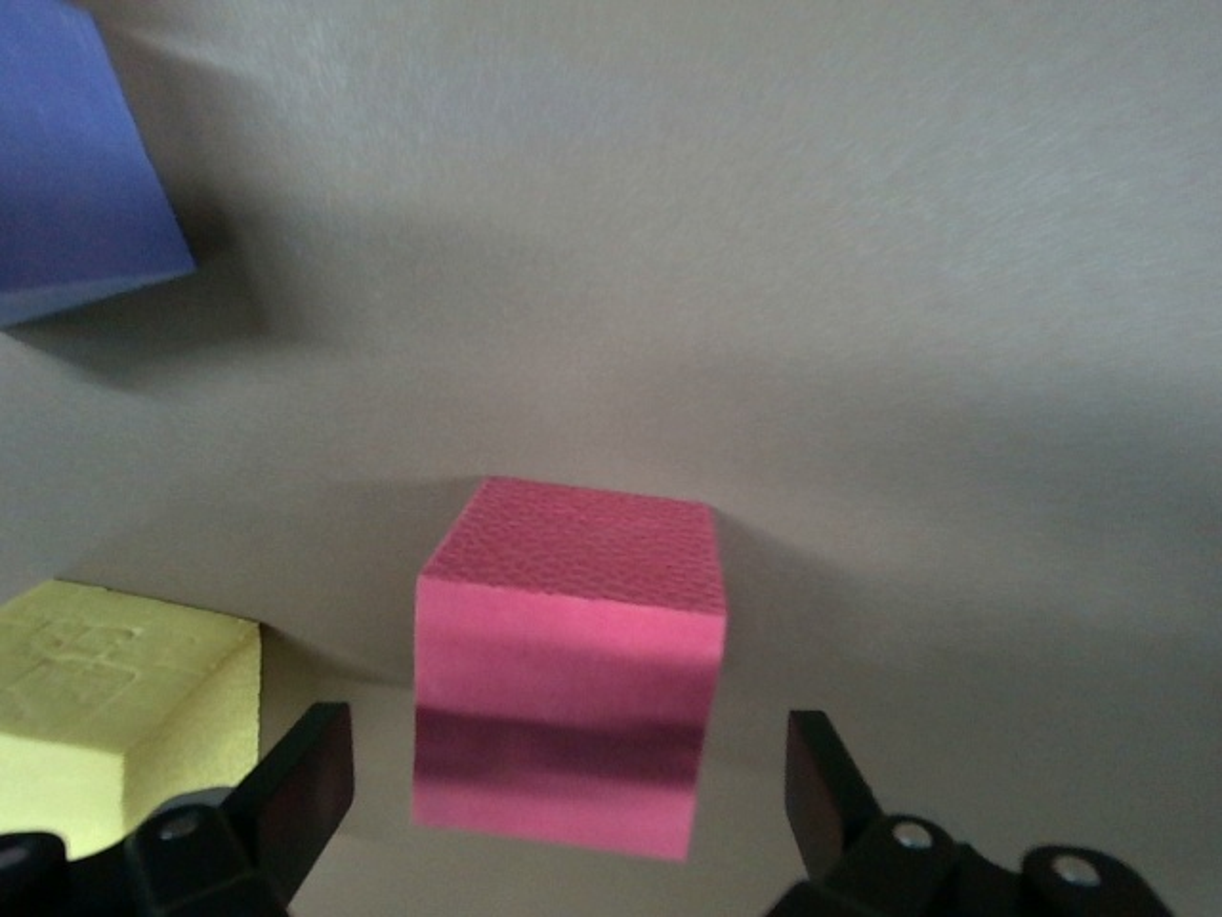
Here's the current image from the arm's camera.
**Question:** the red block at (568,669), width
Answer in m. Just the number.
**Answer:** 0.055

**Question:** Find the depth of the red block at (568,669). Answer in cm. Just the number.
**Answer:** 13.6

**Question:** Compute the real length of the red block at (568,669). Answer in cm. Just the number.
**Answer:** 8.0

